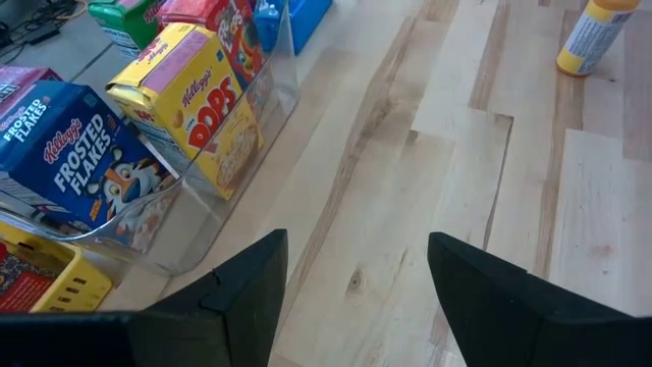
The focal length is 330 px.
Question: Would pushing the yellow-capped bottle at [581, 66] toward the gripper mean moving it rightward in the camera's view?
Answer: no

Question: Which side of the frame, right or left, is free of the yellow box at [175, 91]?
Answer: right

